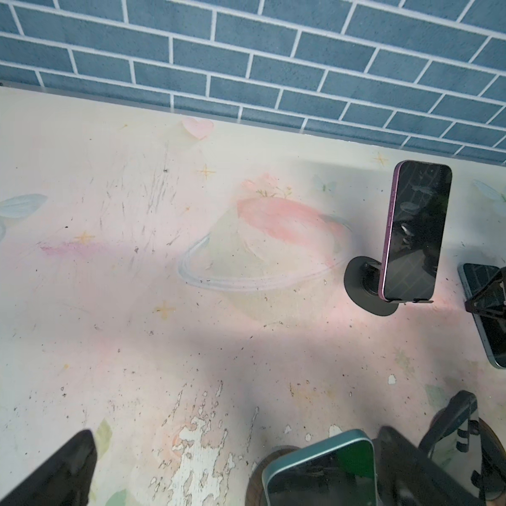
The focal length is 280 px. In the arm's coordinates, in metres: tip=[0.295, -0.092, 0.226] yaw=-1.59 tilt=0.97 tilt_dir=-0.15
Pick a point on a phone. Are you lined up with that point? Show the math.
Phone: at (422, 181)
Spot straight below the gripper: (188, 440)
Gap right in the image ≈ 0.234 m
Gap up in the image ≈ 0.236 m
Image right, in the arm's axes = (cos(yaw), sin(yaw)) = (cos(-1.59), sin(-1.59)) = (-0.019, -1.000)
Image up, in the arm's axes = (-sin(yaw), cos(yaw)) = (1.000, -0.019)
Move = gap right × image right + gap up × image up = 0.234 × (-0.019, -1.000) + 0.236 × (1.000, -0.019) = (0.232, -0.238) m
Goal = tip + move = (0.295, -0.092) + (0.232, -0.238) = (0.527, -0.330) m
Length of the move = √(0.232² + (-0.238)²) = 0.332 m
Lined up (within 0.02 m)? 0.332 ≥ 0.02, so no
